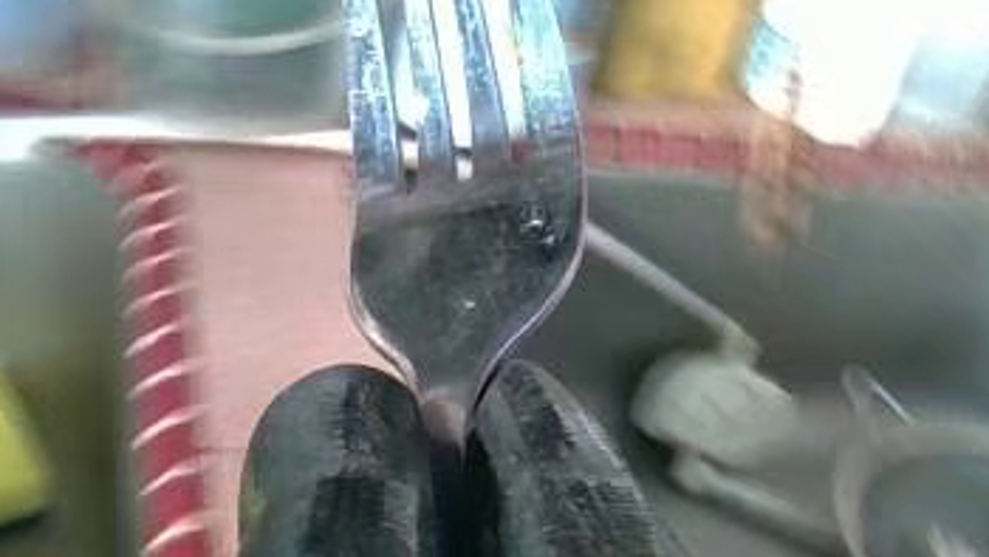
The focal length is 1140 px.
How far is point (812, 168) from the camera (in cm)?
52.4
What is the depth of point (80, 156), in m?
0.428
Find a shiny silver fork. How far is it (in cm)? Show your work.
Pixel: (467, 238)
Edge pixels: (351, 125), (577, 117)
Span in pixels = √((577 − 351)² + (125 − 117)²) = 226 px
True span ≈ 2.4 cm
Distance = focal length × true span ÷ span in pixels = 1140 × 2.4 ÷ 226 = 12.1 cm
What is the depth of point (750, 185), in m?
0.513
